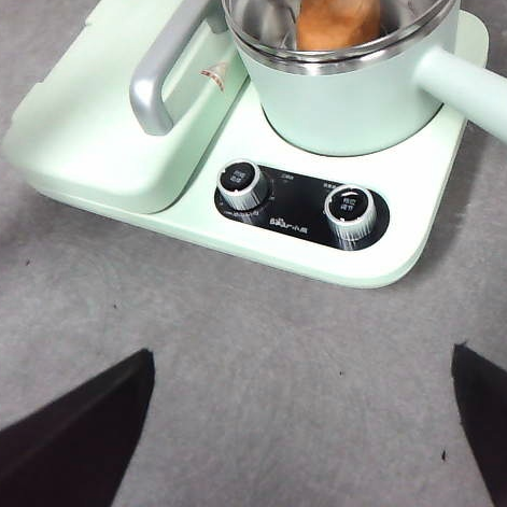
The gripper won't move. Which way, right or left in this image, does the orange-brown potato have to travel to get in line with it? Answer: left
Which way, up or down in the image, would the orange-brown potato have to slide to end up at the small mint-green cylindrical steamer pot located at x=354, y=100? Answer: down
left or right: gripper position relative to the small mint-green cylindrical steamer pot located at x=354, y=100 in the image? Answer: left
